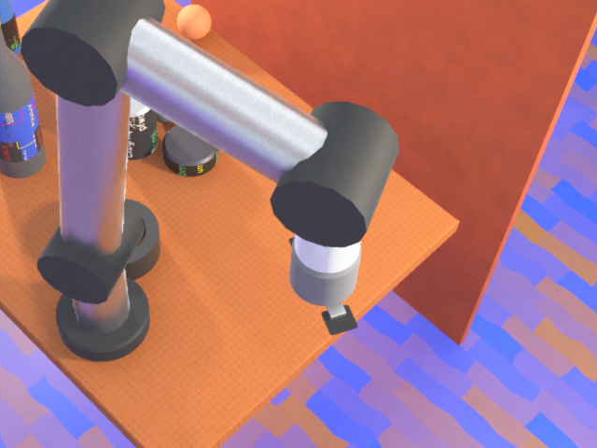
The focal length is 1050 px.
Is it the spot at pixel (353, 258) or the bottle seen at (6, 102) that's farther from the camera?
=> The bottle seen at (6, 102) is further.
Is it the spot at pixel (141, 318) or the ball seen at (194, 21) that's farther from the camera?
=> The ball seen at (194, 21) is further.
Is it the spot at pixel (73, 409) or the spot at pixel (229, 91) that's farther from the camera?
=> The spot at pixel (73, 409) is further.
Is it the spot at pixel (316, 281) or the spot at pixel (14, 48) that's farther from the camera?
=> The spot at pixel (14, 48) is further.
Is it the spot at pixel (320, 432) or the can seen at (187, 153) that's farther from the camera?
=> The spot at pixel (320, 432) is further.
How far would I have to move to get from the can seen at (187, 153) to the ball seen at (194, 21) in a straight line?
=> Around 0.26 m.
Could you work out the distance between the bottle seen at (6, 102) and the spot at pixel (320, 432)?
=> That's roughly 0.95 m.
